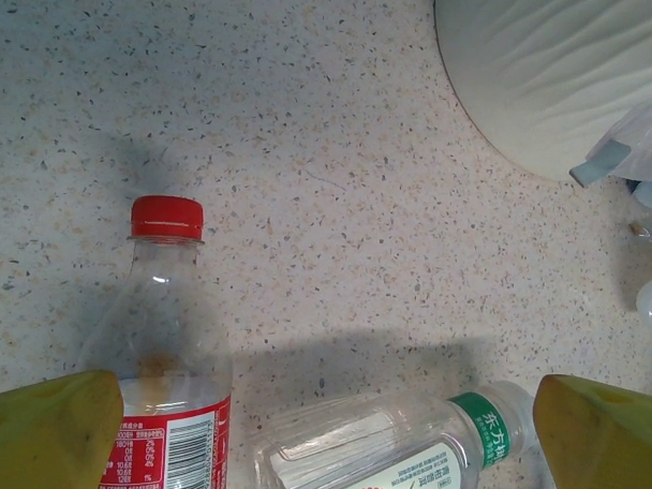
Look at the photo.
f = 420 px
From the viewpoint of this photo, the red-capped bottle at x=168, y=308 is 17.5 centimetres away.
Relative to the camera, point x=544, y=184 sits at a depth of 32.0 centimetres.
Between the green-banded bottle at x=406, y=447 and point x=404, y=153, the one lying at greater depth is point x=404, y=153.
